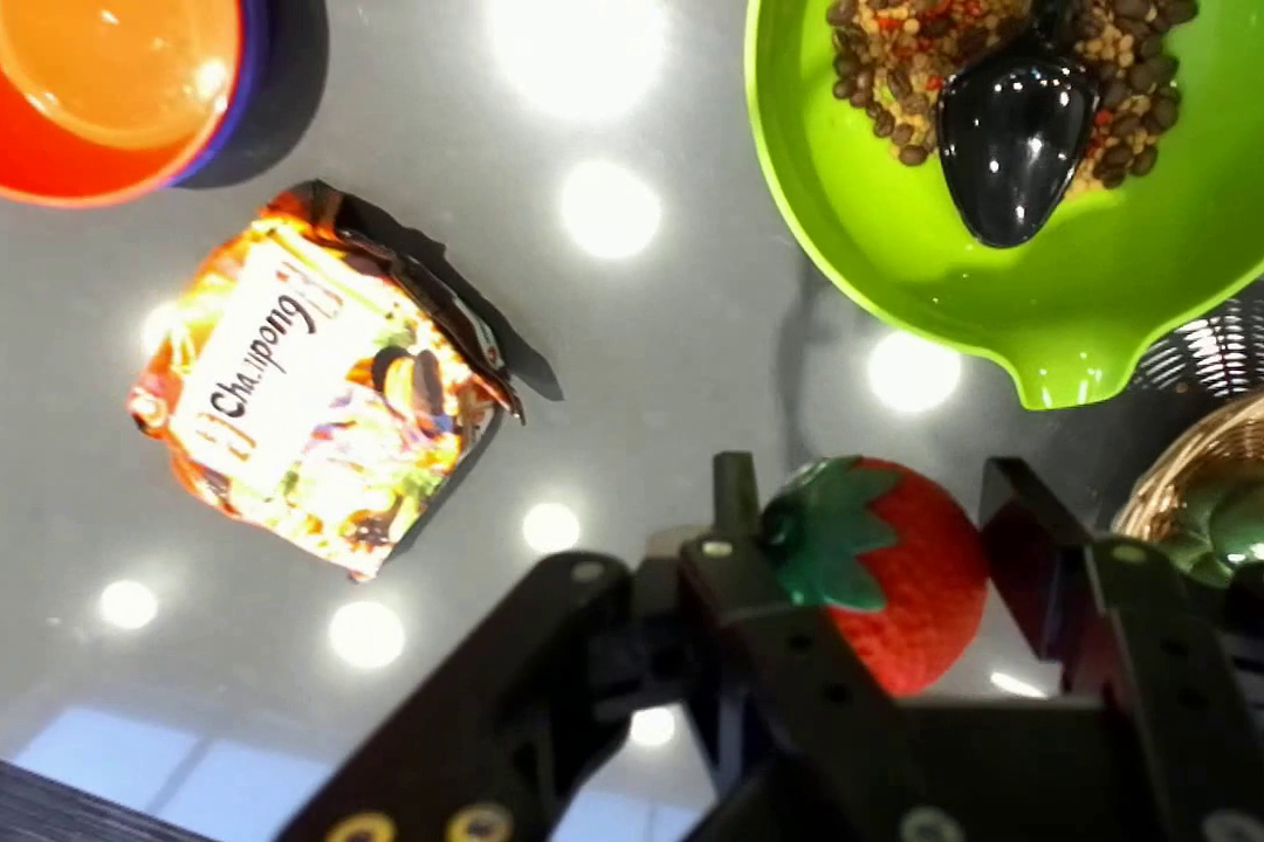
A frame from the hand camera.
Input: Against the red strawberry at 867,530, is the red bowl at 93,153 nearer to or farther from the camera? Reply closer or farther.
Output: farther
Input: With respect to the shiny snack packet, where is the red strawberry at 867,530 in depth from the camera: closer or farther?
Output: closer
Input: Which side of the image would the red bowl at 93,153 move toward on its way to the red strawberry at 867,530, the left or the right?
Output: right
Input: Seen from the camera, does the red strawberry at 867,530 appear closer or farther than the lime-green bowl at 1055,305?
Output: closer
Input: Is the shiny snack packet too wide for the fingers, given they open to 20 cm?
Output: Nope.
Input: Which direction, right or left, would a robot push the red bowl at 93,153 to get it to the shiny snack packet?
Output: right
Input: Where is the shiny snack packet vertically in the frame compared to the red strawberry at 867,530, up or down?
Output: up
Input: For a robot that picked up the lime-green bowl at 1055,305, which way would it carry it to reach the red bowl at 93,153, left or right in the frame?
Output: left
